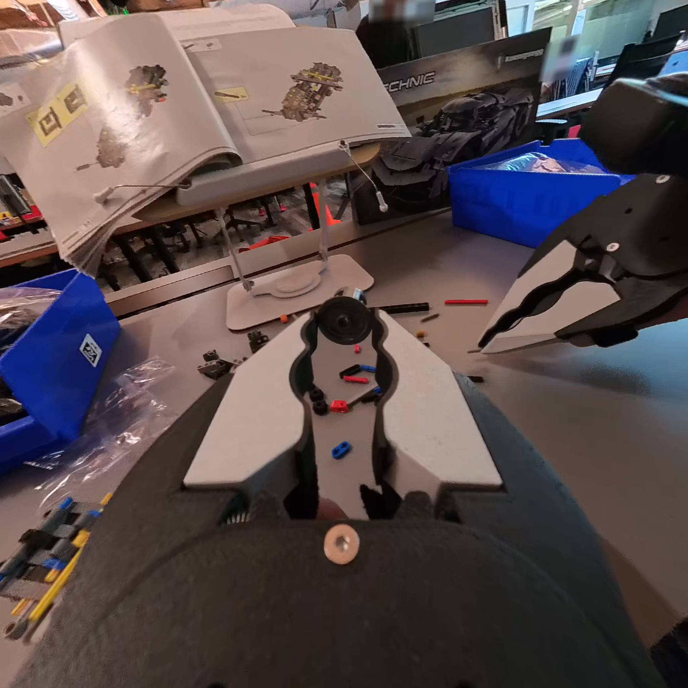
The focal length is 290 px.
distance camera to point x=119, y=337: 449 mm
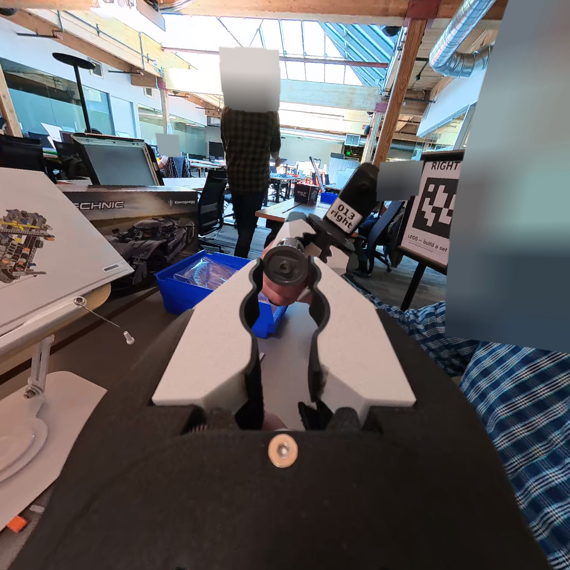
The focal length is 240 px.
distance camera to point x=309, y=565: 36 mm
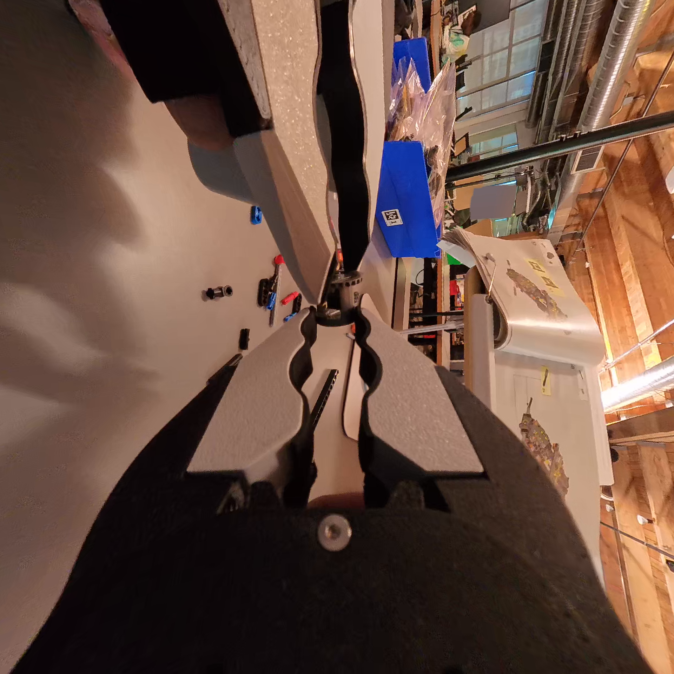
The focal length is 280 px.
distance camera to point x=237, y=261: 209 mm
